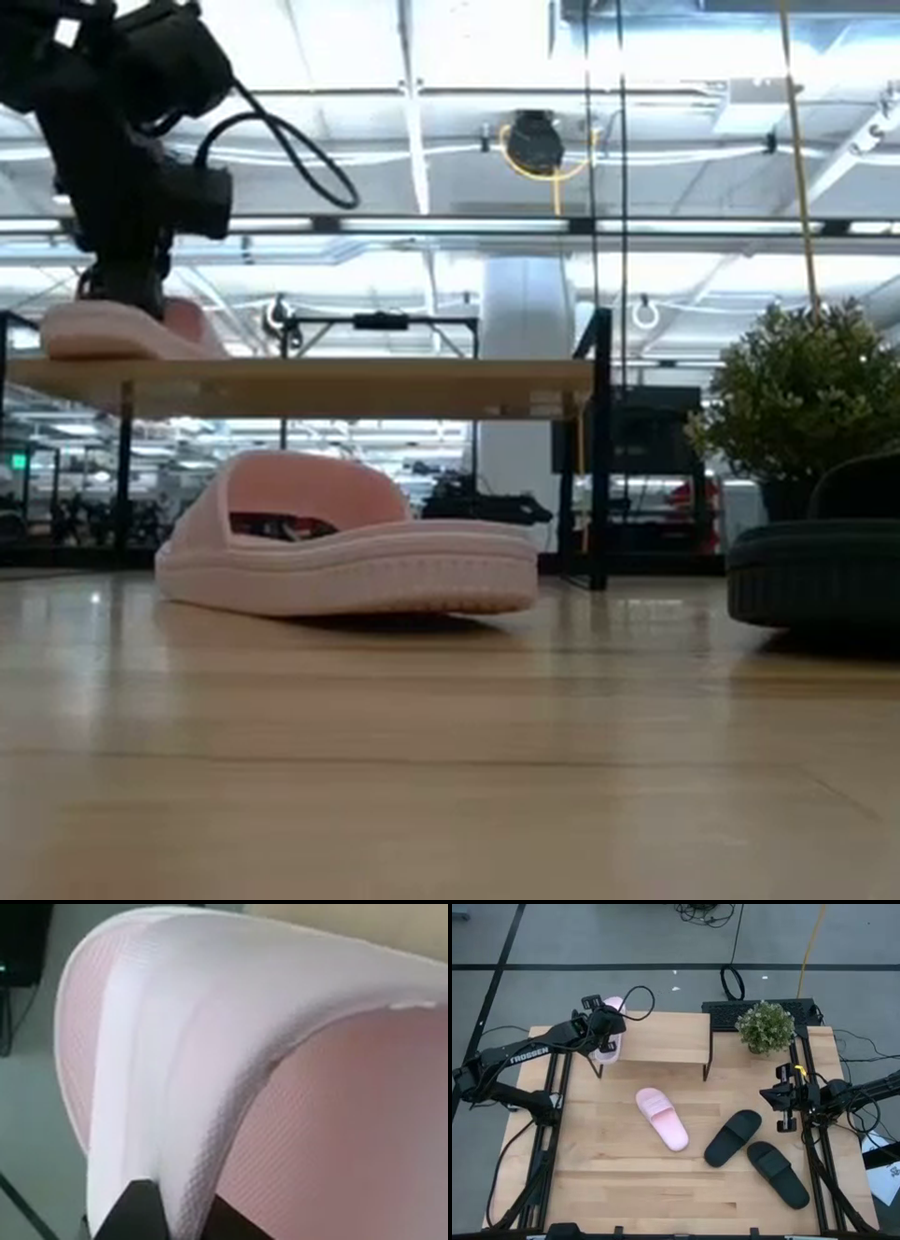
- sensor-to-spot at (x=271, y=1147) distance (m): 0.18
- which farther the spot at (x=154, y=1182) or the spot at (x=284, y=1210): spot at (x=284, y=1210)
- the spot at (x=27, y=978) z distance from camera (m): 2.25
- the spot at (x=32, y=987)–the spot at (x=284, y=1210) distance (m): 2.30
